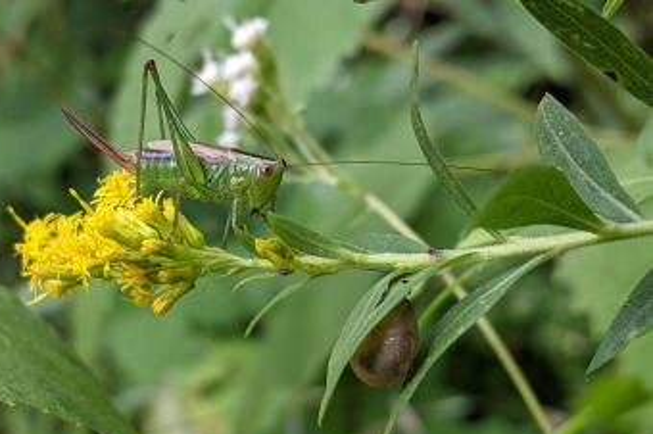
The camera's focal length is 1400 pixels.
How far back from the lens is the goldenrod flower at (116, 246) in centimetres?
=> About 13.1 cm from the camera.
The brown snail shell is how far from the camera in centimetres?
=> That's 12.4 cm.
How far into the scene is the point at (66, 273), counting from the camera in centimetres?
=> About 13.5 cm from the camera.
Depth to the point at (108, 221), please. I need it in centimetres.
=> Its depth is about 13.1 cm.
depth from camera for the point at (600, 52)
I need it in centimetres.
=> Looks like 12.4 cm.
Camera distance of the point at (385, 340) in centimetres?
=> About 12.5 cm.
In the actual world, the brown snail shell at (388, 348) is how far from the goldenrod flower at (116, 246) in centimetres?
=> Straight line: 2.7 cm.
